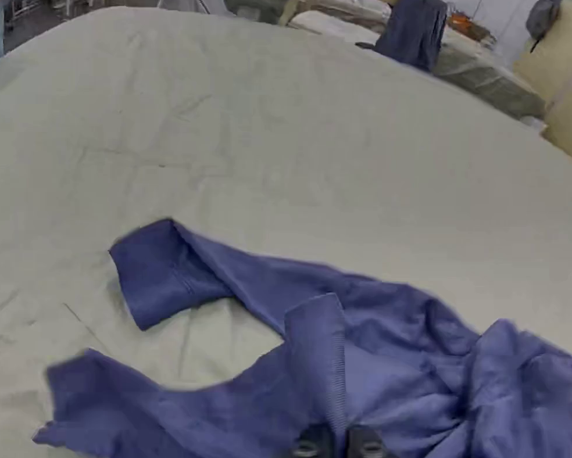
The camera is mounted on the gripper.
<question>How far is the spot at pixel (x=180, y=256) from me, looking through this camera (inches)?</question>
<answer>11</answer>
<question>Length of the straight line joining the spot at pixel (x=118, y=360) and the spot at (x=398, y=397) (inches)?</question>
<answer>8</answer>
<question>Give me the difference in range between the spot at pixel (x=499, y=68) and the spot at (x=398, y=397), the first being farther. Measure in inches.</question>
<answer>55</answer>
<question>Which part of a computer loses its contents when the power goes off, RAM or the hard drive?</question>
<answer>RAM</answer>
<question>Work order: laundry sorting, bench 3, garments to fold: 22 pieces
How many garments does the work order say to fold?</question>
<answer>The work order says to fold 22 pieces.</answer>
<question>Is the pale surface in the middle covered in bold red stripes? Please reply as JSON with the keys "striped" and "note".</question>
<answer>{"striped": false, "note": "The pale surface is plain, with only faint creases and marks."}</answer>
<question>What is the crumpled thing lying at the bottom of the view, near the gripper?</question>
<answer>It is a piece of clothing that looks like a long-sleeved garment.</answer>
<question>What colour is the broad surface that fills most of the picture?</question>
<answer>It is a pale beige or cream colour.</answer>
